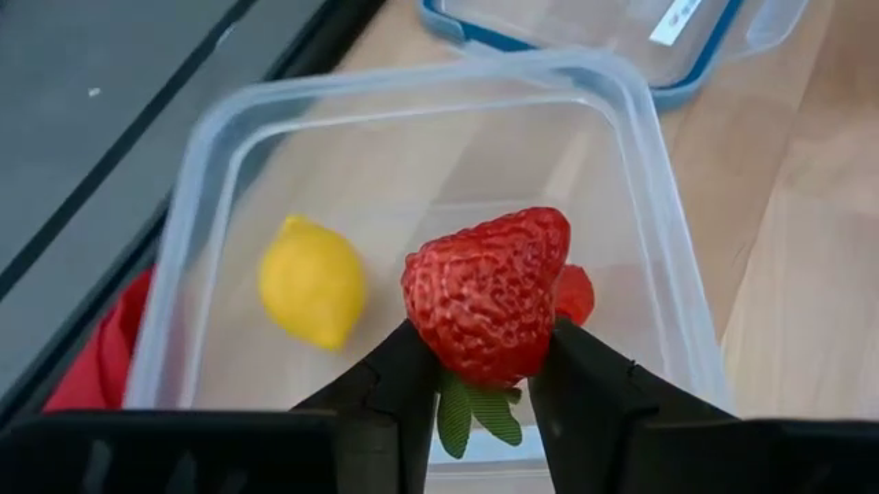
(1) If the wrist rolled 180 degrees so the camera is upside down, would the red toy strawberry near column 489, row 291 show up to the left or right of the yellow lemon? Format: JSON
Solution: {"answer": "left"}
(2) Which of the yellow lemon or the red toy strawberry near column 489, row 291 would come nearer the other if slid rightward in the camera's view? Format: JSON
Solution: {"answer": "the yellow lemon"}
